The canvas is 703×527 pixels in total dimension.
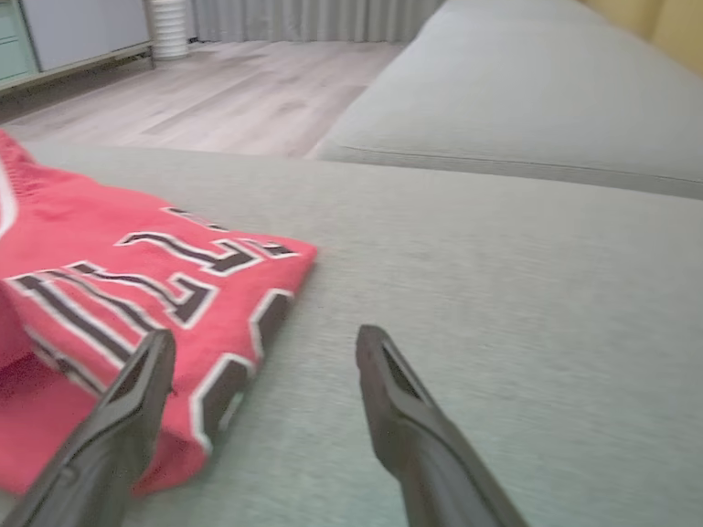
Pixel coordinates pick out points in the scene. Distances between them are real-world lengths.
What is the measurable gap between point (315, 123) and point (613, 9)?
1019 mm

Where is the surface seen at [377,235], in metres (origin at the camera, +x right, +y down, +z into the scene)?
(0.014, -0.017, 0.284)

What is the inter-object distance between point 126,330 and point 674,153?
0.588 metres

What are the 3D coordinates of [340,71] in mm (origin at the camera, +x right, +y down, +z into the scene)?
(-71, -1026, 2555)

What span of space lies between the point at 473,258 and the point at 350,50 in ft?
10.432

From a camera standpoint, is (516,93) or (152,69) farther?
(152,69)

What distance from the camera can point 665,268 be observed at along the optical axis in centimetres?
27.0

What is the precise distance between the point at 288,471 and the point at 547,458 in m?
0.089

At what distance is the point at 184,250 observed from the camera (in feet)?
0.651

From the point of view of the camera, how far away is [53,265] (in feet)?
0.601

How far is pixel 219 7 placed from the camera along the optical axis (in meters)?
3.509

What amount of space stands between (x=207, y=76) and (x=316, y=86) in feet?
2.322

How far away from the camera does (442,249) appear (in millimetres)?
272

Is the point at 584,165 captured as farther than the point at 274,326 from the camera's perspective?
Yes

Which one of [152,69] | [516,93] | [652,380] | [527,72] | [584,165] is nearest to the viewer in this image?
[652,380]

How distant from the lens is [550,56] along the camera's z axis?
2.918 ft

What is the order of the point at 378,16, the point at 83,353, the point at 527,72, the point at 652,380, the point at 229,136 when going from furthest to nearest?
the point at 378,16
the point at 229,136
the point at 527,72
the point at 652,380
the point at 83,353

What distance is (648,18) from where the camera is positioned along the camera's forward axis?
1.402 m

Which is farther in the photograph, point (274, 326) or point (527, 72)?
point (527, 72)

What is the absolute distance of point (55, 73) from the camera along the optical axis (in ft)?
6.587

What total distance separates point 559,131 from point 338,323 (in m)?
0.469

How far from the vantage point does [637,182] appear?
0.537 m

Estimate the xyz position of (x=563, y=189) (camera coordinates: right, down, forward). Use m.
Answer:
(0.153, -0.053, 0.375)
